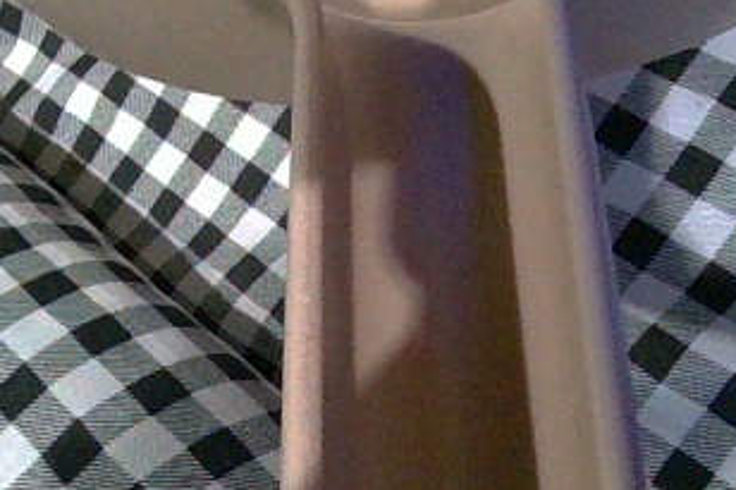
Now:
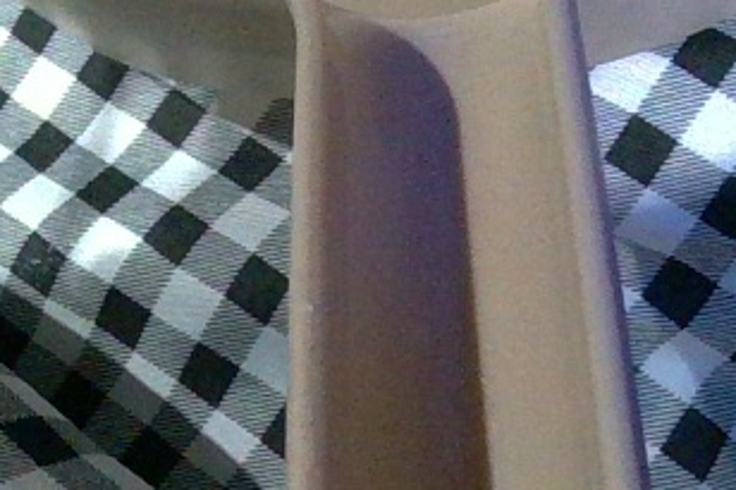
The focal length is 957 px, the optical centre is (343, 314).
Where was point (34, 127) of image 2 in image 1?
hidden
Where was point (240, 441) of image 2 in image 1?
out of view
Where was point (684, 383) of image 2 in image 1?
out of view
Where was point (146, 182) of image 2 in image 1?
hidden
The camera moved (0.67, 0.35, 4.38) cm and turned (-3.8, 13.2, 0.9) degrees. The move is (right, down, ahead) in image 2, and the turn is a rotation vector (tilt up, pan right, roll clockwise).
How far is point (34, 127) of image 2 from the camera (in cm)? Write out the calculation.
In image 1: hidden, so can't triangulate
Depth by eye ≈ 20.0 cm
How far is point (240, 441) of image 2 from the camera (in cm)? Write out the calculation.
In image 1: out of view, so can't triangulate
Depth by eye ≈ 17.4 cm
